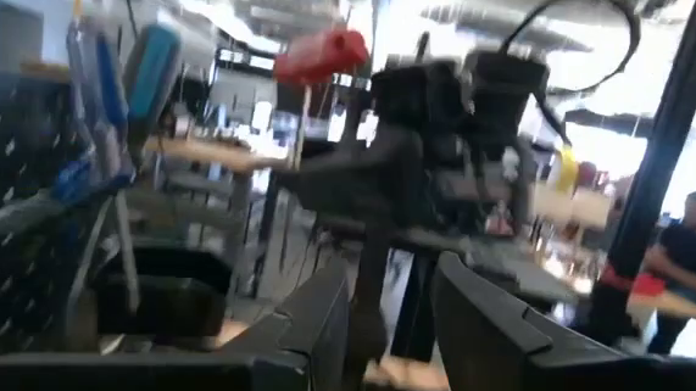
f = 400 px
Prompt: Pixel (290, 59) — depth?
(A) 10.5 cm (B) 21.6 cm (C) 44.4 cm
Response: (B)

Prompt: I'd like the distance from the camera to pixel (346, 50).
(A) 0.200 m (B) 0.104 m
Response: (A)

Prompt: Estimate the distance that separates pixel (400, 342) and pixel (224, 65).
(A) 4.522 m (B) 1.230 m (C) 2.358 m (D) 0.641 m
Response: (A)

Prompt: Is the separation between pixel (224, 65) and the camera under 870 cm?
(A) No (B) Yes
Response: (B)

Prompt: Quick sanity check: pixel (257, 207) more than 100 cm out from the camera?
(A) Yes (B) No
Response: (A)

